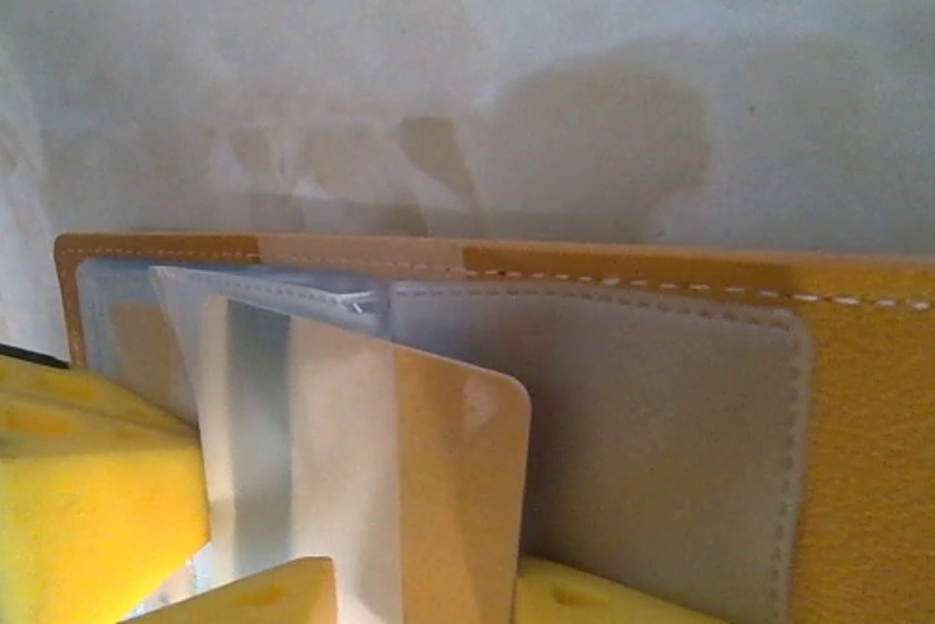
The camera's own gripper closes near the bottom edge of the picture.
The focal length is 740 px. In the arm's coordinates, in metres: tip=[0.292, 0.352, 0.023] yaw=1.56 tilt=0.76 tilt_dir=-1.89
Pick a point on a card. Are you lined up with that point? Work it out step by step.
Card: at (452, 443)
Spot straight below the gripper: (419, 595)
Error right in the picture ≈ 0.008 m
Error up in the picture ≈ 0.024 m
Picture right, in the arm's axes = (cos(yaw), sin(yaw)) = (cos(1.56), sin(1.56)) = (0.011, 1.000)
Picture up, in the arm's axes = (-sin(yaw), cos(yaw)) = (-1.000, 0.011)
Move = error right · picture right + error up · picture up = 0.008 · (0.011, 1.000) + 0.024 · (-1.000, 0.011) = (-0.024, 0.008) m
New position = tip + move = (0.292, 0.352) + (-0.024, 0.008) = (0.268, 0.360) m
Length of the move = √((-0.024)² + 0.008²) = 0.025 m
Lined up (within 0.02 m)? 0.025 ≥ 0.02, so no
